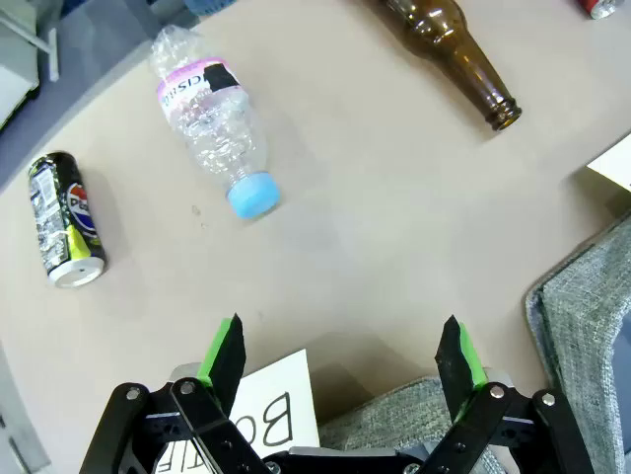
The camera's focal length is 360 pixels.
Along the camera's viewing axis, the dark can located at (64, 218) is 23.8 centimetres out.
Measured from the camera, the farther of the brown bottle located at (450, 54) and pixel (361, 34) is pixel (361, 34).
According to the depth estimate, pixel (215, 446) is 7.4 centimetres from the camera.
